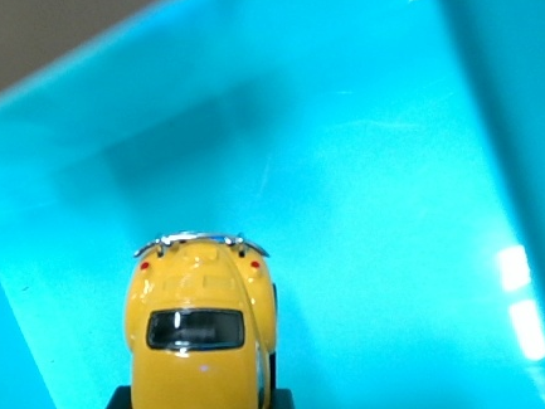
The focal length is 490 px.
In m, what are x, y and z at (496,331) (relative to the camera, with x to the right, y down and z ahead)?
(0.109, 0.062, 0.241)

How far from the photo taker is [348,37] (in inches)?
9.35

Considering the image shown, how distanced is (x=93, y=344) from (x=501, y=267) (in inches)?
9.13

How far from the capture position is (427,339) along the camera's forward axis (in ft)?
0.812

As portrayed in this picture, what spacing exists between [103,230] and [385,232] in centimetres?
15.7

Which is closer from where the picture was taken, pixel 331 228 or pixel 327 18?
pixel 327 18

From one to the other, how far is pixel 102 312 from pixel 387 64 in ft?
0.684

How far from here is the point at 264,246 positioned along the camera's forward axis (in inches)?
10.17

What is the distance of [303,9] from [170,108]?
0.287 feet

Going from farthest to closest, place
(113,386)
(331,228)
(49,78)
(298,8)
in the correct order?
(113,386) → (331,228) → (298,8) → (49,78)

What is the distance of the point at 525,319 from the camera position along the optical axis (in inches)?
9.34

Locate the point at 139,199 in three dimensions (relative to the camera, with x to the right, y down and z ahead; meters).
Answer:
(-0.075, -0.003, 0.270)

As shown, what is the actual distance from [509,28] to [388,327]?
0.477 ft

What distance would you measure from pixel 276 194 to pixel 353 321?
7.7 centimetres

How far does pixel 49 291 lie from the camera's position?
291 mm

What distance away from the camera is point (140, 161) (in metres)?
0.267

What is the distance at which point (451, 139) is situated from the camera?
0.234 metres

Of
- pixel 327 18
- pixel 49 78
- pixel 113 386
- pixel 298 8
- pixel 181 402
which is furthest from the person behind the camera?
pixel 113 386

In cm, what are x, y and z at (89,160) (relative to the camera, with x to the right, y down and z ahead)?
(-10.4, -2.5, 27.3)

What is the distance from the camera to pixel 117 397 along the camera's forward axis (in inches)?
5.55

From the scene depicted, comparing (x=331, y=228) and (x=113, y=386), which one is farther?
(x=113, y=386)

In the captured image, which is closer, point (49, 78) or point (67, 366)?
point (49, 78)

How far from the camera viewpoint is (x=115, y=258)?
0.278m
